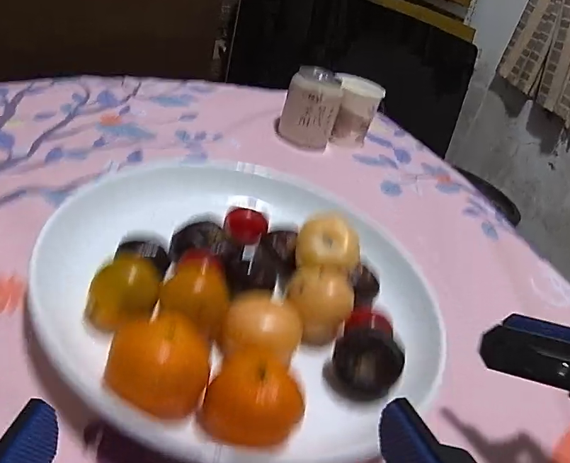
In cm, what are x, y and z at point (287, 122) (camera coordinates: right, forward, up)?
(0.5, 52.3, 13.3)

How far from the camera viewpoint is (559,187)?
1.380 meters

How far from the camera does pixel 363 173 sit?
517 mm

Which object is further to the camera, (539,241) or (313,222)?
(539,241)

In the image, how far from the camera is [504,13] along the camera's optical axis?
148.7 cm

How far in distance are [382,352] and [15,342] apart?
0.201 m

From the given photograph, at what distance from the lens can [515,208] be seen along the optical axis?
151.4 centimetres

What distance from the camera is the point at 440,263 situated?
1.323 feet

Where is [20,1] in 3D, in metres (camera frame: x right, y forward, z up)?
(-0.691, 0.928, 0.679)

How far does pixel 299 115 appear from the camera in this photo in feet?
1.669

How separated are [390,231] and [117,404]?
32.4 cm

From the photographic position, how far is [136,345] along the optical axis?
171 mm

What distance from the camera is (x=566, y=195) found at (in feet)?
4.447

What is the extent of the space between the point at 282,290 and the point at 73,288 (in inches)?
5.36

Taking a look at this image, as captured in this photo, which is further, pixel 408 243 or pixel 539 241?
pixel 539 241

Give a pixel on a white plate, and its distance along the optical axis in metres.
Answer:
(82, 233), 0.256 metres

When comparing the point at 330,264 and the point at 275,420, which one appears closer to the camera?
the point at 275,420

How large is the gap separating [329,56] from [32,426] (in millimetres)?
1419
